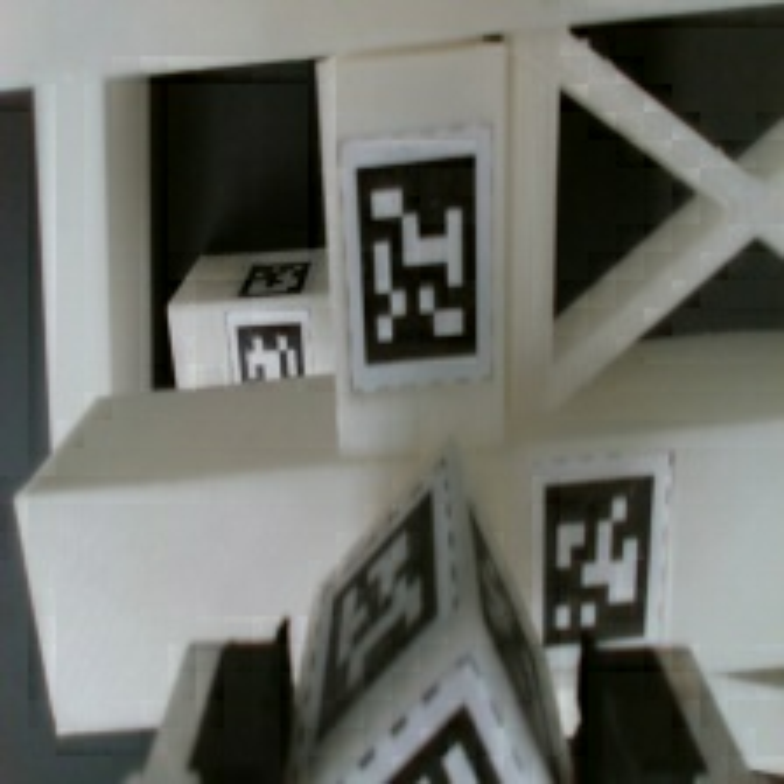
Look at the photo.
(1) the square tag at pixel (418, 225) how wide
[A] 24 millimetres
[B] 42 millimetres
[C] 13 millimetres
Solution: [A] 24 millimetres
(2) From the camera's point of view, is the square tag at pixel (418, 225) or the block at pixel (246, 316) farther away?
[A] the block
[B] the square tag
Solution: [A] the block
